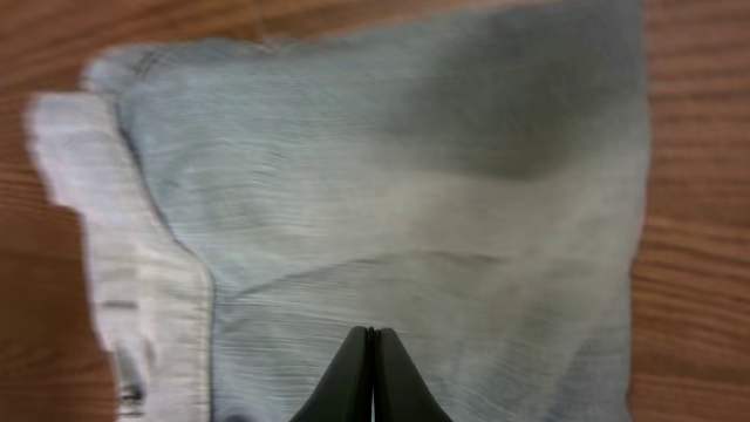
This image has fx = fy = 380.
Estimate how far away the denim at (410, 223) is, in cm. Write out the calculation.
True size ≈ 27.4 cm
Endpoints: (161, 240), (642, 208)
Apparent size = √((642 − 161)² + (240 − 208)²) = 482 px
Distance from the camera = focal length × true size / apparent size = 380 × 27.4 / 482 = 21.6 cm
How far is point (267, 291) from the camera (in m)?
0.234
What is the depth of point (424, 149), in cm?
19.9
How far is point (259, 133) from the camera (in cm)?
22.2
